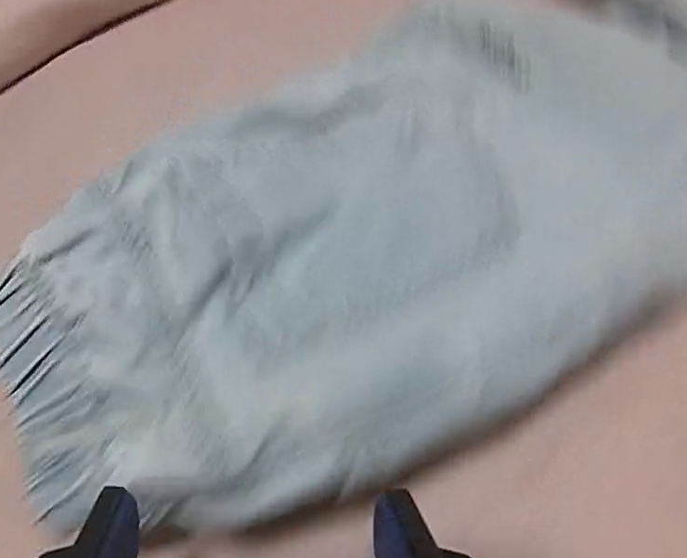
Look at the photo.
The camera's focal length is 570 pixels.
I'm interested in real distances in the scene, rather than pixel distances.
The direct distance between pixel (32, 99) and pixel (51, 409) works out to 36.6 centimeters.
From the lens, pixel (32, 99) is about 41.5 centimeters away.
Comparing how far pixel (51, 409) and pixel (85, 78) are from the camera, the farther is pixel (85, 78).
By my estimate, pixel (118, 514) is 9.4 centimeters from the camera.
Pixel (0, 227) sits 28.8 centimeters from the camera.
